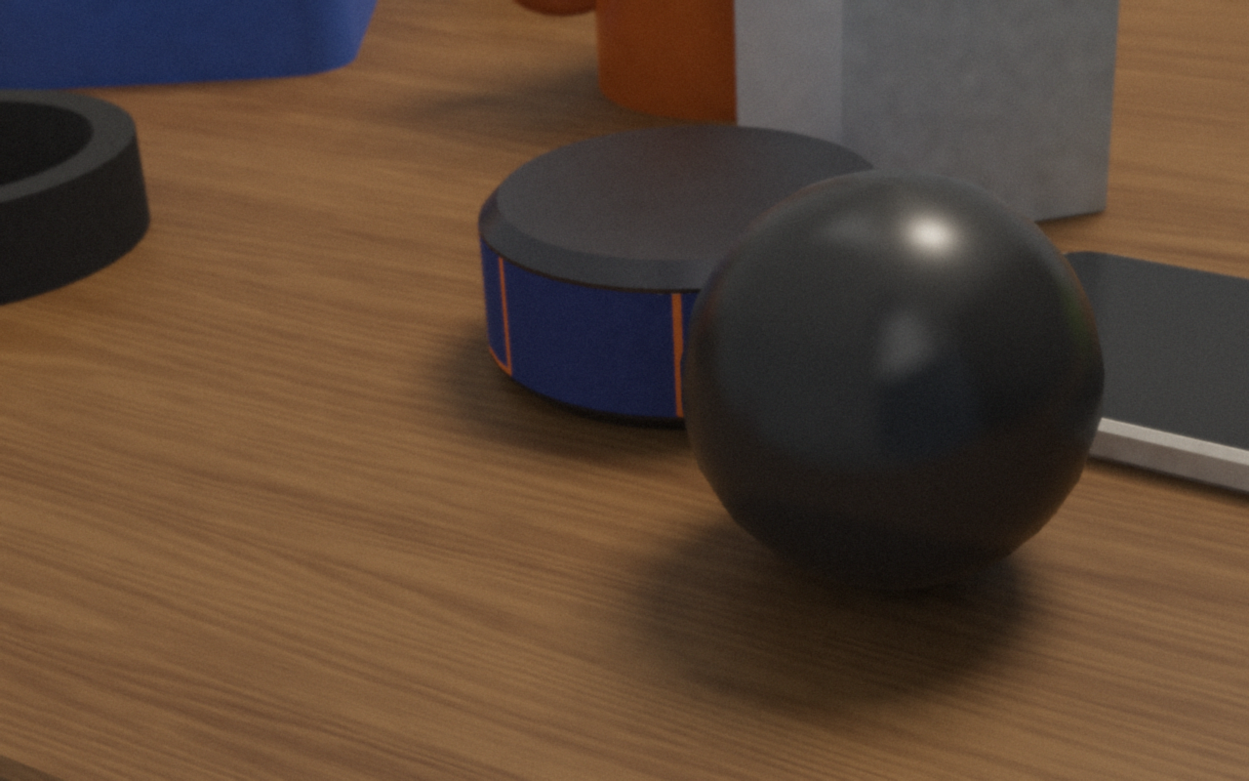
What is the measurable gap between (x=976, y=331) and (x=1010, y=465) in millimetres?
21

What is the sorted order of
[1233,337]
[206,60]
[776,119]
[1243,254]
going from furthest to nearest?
[206,60] > [776,119] > [1243,254] > [1233,337]

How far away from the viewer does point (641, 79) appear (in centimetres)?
54.4

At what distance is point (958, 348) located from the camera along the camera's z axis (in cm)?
27.9

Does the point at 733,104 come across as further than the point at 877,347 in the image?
Yes

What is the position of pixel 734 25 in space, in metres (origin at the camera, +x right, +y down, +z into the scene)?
(0.030, -0.098, 0.526)

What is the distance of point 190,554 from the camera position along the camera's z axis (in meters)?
0.339

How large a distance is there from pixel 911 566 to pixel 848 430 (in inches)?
1.06

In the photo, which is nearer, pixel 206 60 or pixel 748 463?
pixel 748 463

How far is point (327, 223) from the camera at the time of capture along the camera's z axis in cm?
48.1

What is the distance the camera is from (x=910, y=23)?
0.429 metres

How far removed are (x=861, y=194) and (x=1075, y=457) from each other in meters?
0.051

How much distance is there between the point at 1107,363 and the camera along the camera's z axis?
37.1 centimetres

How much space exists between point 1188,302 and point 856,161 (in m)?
0.073

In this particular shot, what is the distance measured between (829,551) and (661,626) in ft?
0.109

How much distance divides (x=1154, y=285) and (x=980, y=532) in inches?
5.24

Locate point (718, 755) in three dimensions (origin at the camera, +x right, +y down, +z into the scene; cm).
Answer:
(1.4, 5.2, 28.1)

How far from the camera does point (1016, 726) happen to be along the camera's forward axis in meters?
0.284

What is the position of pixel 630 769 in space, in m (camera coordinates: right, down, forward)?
(0.001, 0.054, 0.279)

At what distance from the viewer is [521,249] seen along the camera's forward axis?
37.1cm

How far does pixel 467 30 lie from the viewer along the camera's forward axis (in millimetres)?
632

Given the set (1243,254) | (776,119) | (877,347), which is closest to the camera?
(877,347)

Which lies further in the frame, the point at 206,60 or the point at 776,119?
the point at 206,60
